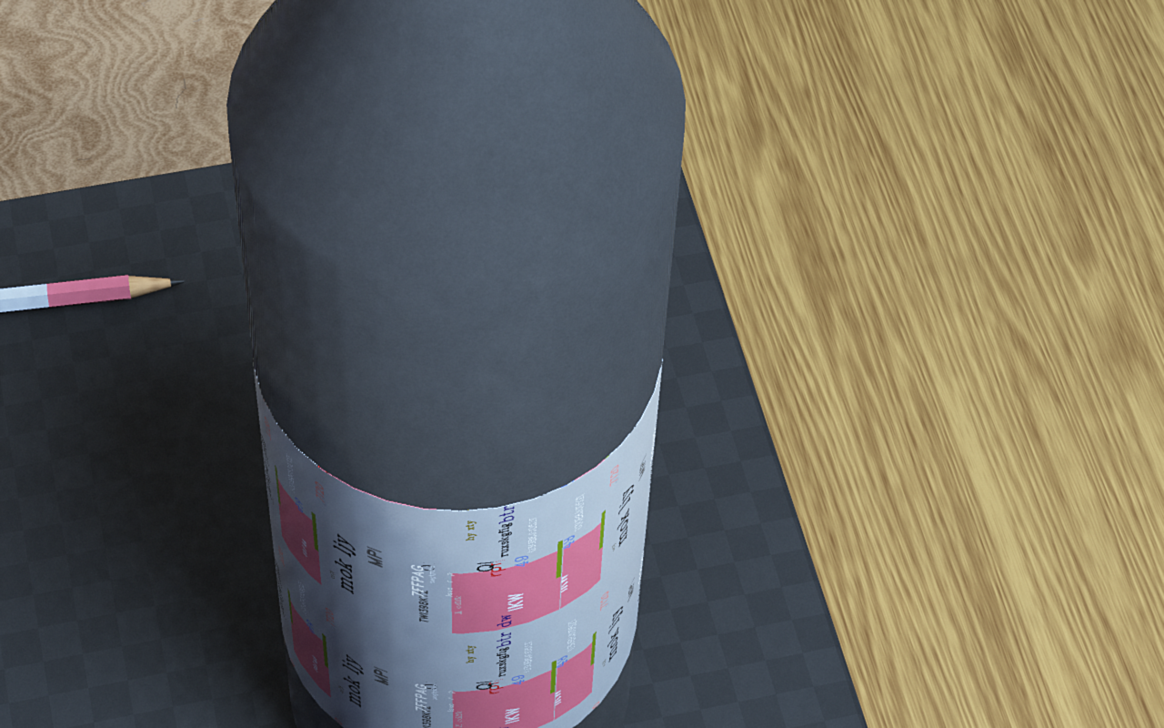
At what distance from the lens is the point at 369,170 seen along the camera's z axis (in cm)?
51.2

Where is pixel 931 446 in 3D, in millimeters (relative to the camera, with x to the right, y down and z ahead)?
(199, 47, 1615)

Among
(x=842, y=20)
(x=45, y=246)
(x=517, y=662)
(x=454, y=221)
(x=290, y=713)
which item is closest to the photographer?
(x=454, y=221)

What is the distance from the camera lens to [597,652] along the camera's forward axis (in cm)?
66.3

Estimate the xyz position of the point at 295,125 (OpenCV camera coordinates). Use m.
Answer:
(-0.052, -0.044, 0.519)

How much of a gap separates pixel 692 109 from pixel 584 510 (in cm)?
116.6

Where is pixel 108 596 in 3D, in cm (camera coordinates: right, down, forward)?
(-12.4, 6.1, 74.6)

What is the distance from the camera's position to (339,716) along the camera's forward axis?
0.679 metres

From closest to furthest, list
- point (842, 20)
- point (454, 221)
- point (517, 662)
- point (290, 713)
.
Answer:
point (454, 221) < point (517, 662) < point (290, 713) < point (842, 20)

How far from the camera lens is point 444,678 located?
64.3 cm

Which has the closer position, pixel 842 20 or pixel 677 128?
pixel 677 128

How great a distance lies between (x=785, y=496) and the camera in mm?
771

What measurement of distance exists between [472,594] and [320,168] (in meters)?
0.130

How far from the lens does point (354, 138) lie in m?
0.511

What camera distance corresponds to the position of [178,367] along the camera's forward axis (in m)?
0.788

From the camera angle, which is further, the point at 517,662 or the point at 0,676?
the point at 0,676

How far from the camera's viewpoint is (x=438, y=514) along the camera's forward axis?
58.5 cm

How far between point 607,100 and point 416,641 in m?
0.162

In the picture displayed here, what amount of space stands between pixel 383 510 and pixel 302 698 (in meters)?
0.125

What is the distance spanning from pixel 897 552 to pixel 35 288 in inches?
33.71

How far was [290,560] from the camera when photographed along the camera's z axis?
640mm

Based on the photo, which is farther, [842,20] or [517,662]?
[842,20]

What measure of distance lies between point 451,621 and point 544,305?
11.6cm
